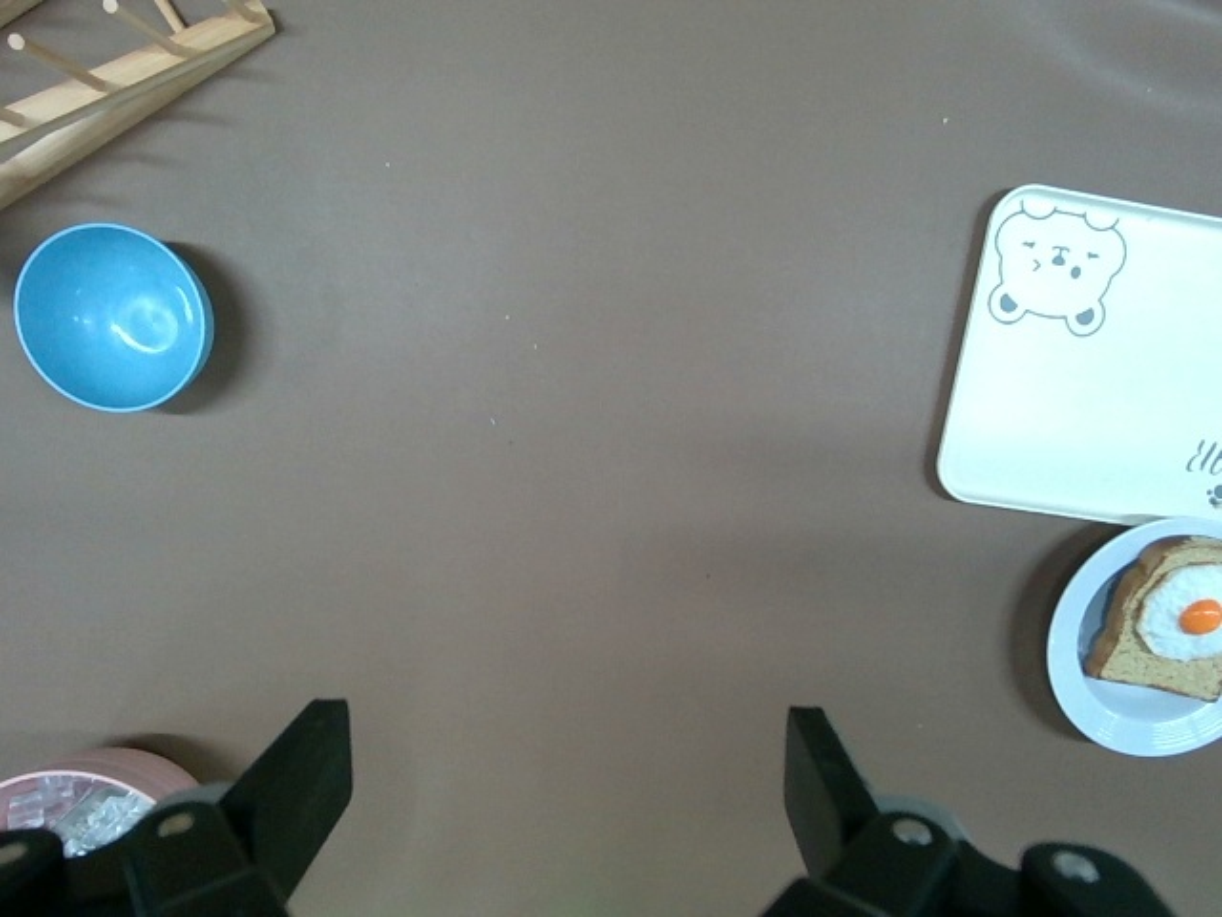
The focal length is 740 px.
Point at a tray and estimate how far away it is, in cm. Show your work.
Location: (1083, 415)
Edges: (1075, 517), (1119, 201)
Apparent size = sqrt((1119 - 1075)^2 + (517 - 201)^2) = 319 px
Physical size ≈ 26.9 cm
Distance from the camera = focal length * physical size / apparent size = 740 * 26.9 / 319 = 62.4 cm
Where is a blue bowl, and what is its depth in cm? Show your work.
Location: (111, 310)
Edges: (47, 381), (174, 254)
Apparent size = sqrt((174 - 47)^2 + (381 - 254)^2) = 180 px
Physical size ≈ 13.4 cm
Distance from the camera = focal length * physical size / apparent size = 740 * 13.4 / 180 = 55.1 cm
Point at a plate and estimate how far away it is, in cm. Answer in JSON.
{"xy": [1127, 717], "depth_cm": 65.9}
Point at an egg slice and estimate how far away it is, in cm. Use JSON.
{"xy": [1180, 610], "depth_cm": 62.4}
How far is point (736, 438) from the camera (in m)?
0.625
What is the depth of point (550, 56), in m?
0.569
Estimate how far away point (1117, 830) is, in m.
0.704
